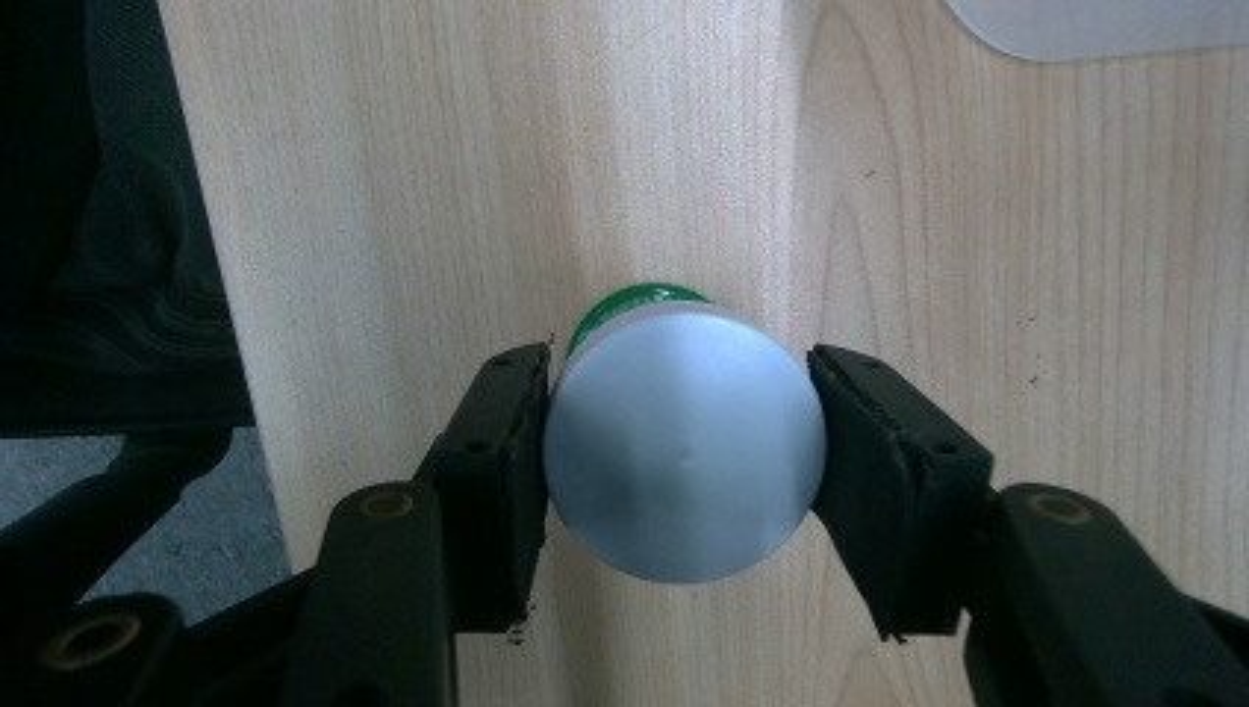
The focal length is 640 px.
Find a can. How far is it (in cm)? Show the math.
Location: (678, 449)
Endpoints: (552, 395), (817, 493)
Size in pixels = √((817 - 552)² + (493 - 395)²) = 283 px
Physical size ≈ 4.0 cm
Distance = focal length × physical size / size in pixels = 640 × 4.0 / 283 = 9.0 cm
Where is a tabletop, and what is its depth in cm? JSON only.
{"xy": [446, 178], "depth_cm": 13.2}
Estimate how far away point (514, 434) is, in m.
0.078
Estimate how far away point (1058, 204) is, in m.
0.137
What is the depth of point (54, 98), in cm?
19.5
